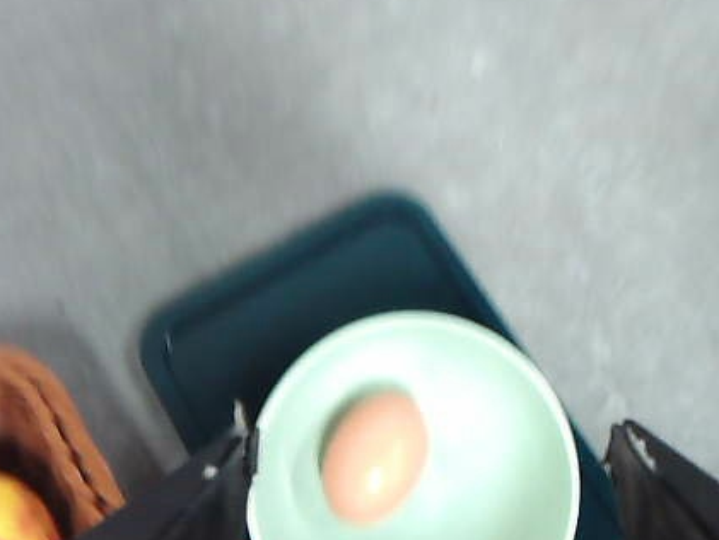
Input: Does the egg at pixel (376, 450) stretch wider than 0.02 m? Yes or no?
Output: Yes
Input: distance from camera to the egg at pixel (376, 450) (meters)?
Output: It's 0.348 m away.
